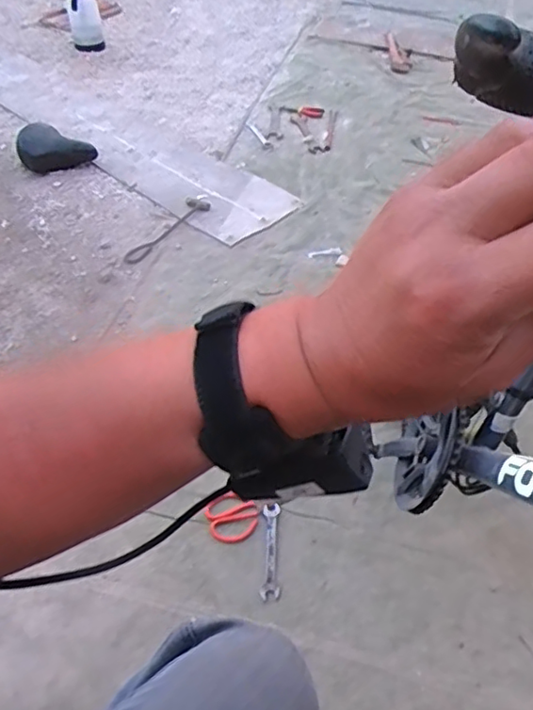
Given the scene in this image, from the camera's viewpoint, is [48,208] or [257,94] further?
[257,94]

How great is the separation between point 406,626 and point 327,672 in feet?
0.463

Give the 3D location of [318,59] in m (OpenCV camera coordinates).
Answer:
(0.200, -1.129, 2.214)

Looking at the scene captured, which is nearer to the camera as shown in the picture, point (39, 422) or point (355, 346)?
point (355, 346)

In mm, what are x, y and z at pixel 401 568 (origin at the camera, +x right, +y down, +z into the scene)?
(221, 349, 972)

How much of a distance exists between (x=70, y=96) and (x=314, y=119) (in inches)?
37.89

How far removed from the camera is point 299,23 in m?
2.483

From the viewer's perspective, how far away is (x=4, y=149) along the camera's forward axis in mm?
2051

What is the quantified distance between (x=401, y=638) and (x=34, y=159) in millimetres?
1652

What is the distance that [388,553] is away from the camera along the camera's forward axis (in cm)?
98.8

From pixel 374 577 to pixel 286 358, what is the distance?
0.820 metres

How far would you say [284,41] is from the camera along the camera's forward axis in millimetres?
2334

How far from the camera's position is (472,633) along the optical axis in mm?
912

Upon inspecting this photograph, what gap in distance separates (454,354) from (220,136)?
6.397 feet

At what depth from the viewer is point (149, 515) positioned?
1039 mm

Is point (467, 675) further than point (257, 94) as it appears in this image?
No

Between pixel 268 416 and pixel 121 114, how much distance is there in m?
2.108

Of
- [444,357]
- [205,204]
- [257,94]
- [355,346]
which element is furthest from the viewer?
[257,94]

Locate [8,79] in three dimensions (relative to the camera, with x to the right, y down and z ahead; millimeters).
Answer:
(-1041, -1114, 2377)

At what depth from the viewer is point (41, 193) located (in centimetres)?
180.3

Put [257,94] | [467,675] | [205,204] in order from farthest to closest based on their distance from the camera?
[257,94] > [205,204] > [467,675]

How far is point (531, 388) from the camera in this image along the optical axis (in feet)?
2.359

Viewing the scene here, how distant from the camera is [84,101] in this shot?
7.137 feet
